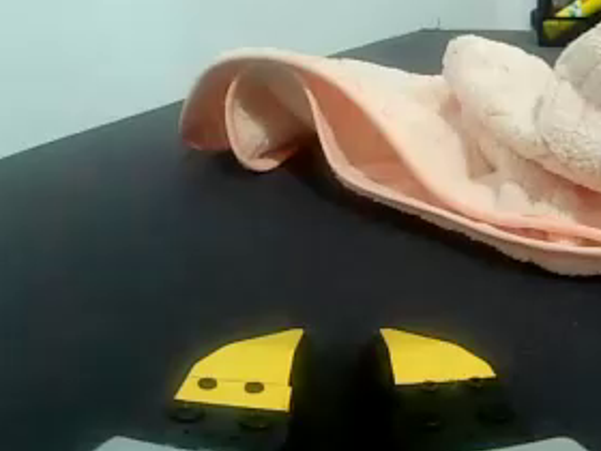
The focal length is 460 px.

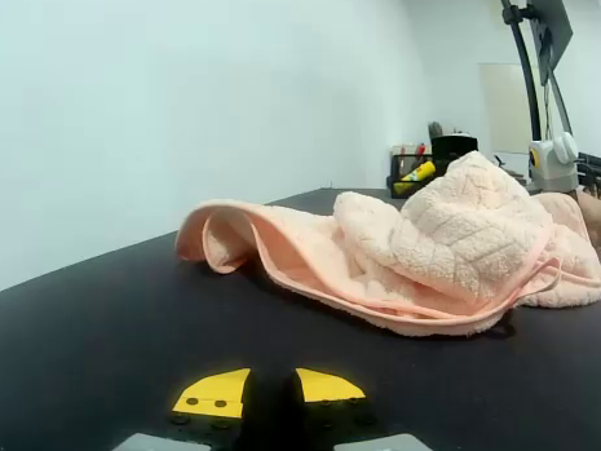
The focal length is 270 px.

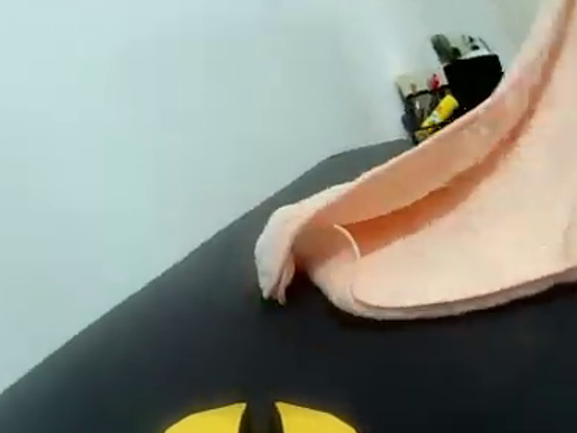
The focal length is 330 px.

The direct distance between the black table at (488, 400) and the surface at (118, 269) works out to 50.3 cm.
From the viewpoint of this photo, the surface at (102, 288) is 44.1 cm away.
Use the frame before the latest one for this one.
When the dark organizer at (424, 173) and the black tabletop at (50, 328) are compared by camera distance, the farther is the dark organizer.
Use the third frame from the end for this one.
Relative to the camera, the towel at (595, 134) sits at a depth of 13.1 cm.
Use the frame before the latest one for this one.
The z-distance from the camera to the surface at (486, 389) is 8.3 cm.
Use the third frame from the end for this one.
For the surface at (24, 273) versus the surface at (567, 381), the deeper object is the surface at (24, 273).
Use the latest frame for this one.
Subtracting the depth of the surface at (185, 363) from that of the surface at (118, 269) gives 22.9 cm.
